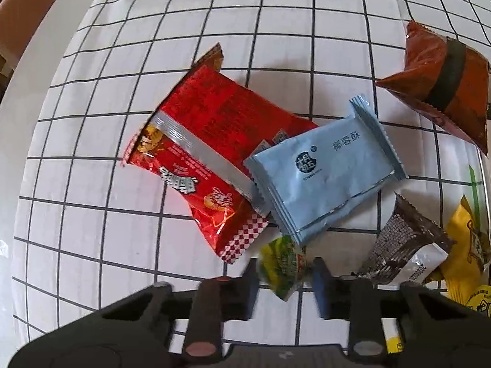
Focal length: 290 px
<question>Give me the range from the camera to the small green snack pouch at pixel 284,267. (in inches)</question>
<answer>5.5 inches</answer>
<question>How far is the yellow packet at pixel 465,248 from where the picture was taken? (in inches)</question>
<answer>5.1 inches</answer>
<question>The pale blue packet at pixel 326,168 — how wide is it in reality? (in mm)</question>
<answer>53 millimetres</answer>
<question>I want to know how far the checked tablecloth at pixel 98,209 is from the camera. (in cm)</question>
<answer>17.7 centimetres</answer>
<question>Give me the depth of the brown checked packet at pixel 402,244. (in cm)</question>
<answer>14.0 centimetres</answer>
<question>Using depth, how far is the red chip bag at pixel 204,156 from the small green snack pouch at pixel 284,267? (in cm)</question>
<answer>7.3 centimetres</answer>
